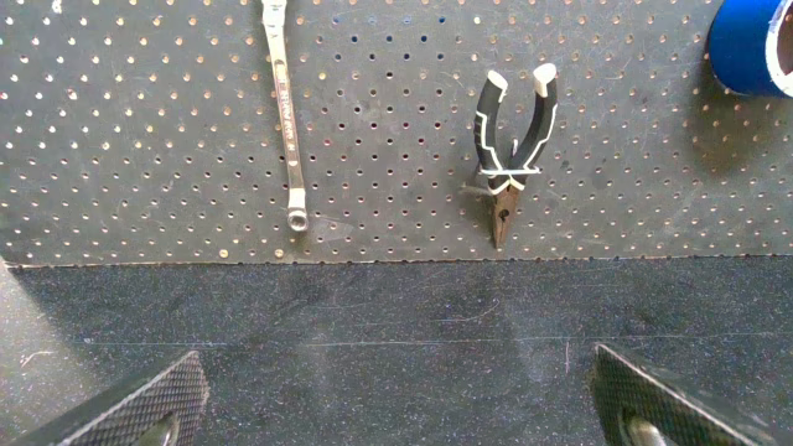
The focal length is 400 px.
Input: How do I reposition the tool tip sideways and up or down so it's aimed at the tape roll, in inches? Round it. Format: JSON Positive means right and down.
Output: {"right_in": 9, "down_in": -2}
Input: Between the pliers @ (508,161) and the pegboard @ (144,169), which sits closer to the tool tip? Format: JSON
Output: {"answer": "pliers"}
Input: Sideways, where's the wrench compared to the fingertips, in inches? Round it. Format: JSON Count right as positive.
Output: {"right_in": -4}
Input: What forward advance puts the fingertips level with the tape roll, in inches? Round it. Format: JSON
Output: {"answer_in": 10}
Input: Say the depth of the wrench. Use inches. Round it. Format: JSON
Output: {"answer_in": 14}
